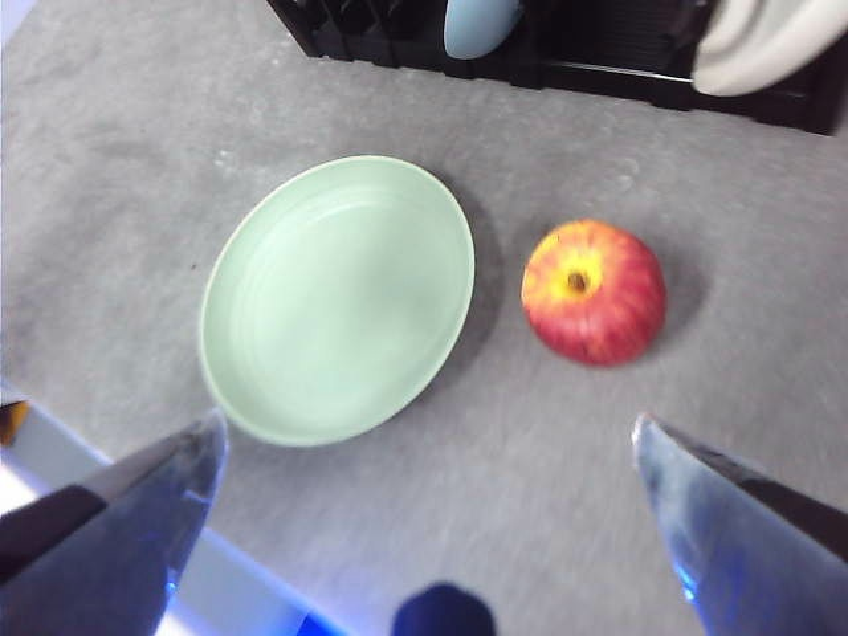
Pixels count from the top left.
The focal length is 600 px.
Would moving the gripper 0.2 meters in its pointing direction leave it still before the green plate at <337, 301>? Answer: yes
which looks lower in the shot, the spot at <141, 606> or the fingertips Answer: the spot at <141, 606>
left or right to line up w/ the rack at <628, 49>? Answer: right
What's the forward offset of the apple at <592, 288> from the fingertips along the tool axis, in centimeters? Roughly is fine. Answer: 16 centimeters
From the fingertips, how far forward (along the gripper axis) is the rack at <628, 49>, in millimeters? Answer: 313 millimeters
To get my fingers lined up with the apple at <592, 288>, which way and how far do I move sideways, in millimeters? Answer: right: 76 millimeters
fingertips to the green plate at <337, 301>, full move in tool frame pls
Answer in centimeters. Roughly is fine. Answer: left: 7 centimeters, down: 7 centimeters, forward: 27 centimeters
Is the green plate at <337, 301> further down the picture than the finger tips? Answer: no
